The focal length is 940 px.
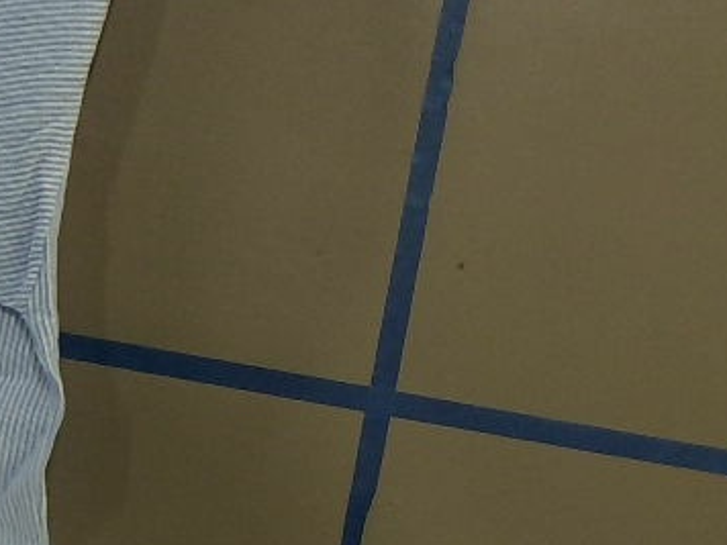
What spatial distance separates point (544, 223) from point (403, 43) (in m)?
0.088

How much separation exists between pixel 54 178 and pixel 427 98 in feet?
0.474

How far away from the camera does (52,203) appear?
0.341 m

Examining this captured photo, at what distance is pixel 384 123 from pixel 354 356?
0.090 m

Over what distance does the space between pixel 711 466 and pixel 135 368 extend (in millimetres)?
225

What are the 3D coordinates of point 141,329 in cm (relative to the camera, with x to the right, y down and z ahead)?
(-8.5, 2.2, 35.6)

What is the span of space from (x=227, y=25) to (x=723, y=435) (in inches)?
9.78

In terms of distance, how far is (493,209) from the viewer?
0.368 meters

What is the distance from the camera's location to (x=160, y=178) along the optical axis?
35.7 cm

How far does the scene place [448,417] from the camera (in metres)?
0.366

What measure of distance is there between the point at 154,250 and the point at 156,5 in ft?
0.307

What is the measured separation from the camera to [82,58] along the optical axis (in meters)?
0.345

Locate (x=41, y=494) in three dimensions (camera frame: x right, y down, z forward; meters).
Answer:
(-0.118, 0.082, 0.338)

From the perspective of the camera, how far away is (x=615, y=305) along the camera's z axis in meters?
0.371

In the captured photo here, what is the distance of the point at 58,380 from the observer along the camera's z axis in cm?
33.7

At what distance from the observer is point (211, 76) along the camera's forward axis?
1.179 ft

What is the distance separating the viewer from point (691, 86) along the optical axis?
0.375 meters

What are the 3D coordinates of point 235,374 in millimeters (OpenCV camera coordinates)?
(-49, 39, 359)
